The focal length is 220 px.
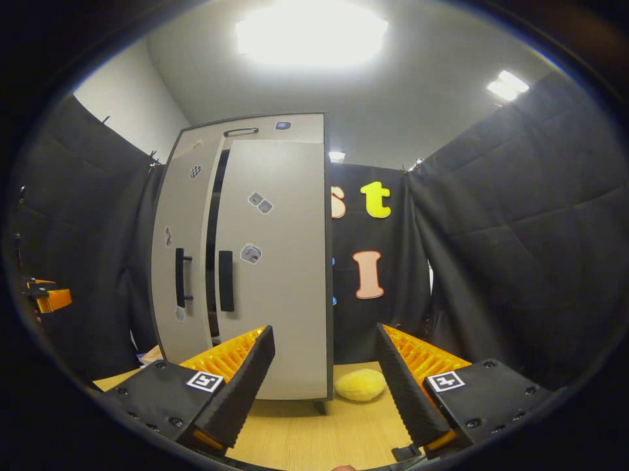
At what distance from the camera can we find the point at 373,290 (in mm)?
1070

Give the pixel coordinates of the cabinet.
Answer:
(272, 262)

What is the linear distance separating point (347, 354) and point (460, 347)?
624 mm

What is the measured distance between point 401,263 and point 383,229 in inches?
9.81

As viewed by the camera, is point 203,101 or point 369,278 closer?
point 369,278

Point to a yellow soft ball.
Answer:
[360,384]

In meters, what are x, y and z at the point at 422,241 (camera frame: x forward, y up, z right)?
(1.051, -0.033, 0.602)

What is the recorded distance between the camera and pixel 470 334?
60.0 cm

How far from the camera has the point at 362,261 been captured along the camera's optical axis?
1110mm

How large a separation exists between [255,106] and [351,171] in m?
1.335

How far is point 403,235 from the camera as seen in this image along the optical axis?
1138mm

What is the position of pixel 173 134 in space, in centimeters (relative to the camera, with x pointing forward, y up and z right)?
(147.0, 113.0, -139.4)

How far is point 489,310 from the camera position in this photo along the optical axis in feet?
1.807

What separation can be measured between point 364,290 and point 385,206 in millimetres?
577

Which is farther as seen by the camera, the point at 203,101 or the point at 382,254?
the point at 203,101

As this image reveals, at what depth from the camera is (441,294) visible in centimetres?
87.2

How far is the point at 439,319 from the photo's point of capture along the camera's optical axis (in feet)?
2.758

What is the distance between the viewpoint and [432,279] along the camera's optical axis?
3.149 feet

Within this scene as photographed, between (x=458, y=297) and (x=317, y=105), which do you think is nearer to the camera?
(x=458, y=297)
